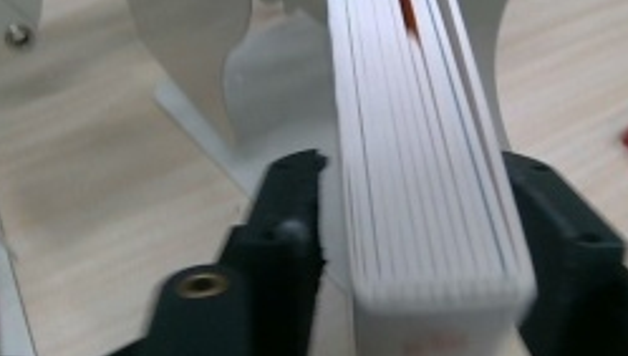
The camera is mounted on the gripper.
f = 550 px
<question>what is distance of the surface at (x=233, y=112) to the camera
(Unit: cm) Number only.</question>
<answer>23.1</answer>
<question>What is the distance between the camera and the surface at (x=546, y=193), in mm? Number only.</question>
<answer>82</answer>
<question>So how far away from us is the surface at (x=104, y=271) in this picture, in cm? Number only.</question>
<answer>19.1</answer>
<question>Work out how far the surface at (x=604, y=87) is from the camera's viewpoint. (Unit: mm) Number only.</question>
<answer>239</answer>
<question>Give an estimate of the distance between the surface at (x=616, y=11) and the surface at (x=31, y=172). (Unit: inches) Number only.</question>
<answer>11.2</answer>
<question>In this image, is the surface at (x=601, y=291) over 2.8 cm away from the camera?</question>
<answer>Yes</answer>
